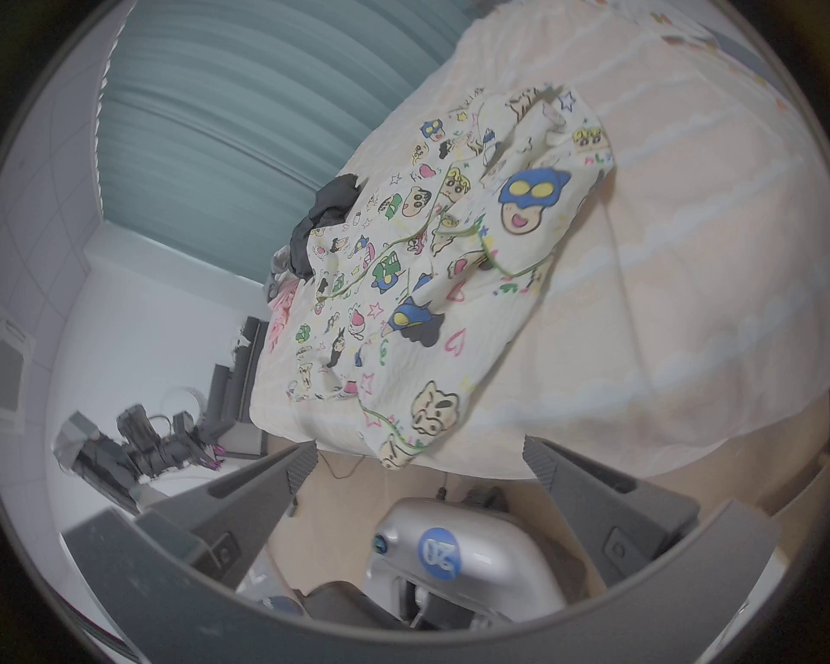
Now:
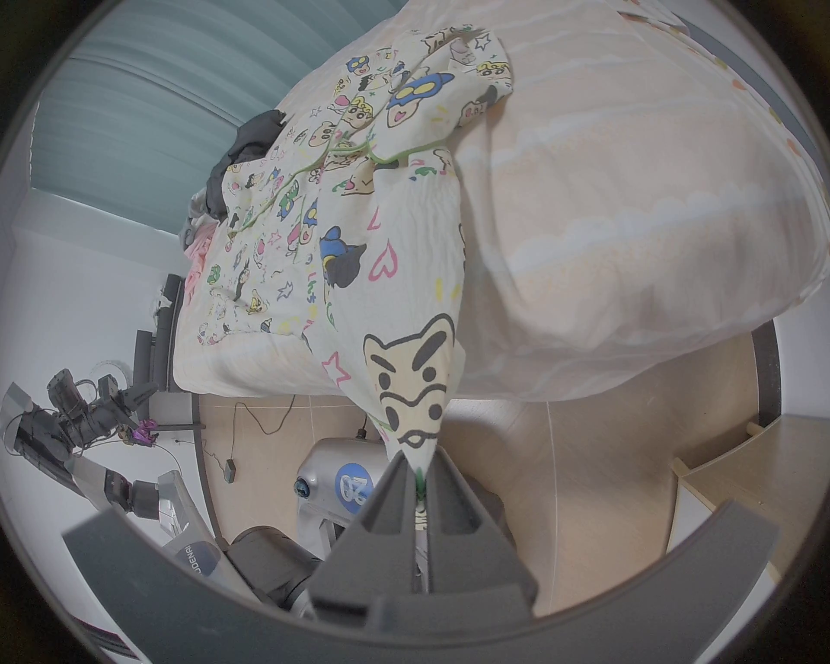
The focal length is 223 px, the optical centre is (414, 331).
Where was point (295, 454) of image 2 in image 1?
[365, 503]
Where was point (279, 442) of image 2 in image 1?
[349, 487]
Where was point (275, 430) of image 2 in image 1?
[345, 476]
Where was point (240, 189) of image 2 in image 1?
[326, 254]
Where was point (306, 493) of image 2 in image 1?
[384, 550]
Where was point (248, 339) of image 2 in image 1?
[348, 410]
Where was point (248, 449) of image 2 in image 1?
[314, 488]
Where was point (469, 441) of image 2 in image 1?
[555, 504]
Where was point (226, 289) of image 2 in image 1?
[317, 352]
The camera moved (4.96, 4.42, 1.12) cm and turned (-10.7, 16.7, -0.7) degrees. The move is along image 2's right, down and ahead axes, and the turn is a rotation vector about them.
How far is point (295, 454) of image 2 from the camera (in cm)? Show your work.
In image 1: (365, 503)
Lens distortion: too large to triangulate
Estimated depth ≈ 82.3 cm
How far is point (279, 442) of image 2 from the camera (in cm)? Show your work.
In image 1: (349, 487)
Lens distortion: too large to triangulate
Estimated depth ≈ 89.1 cm
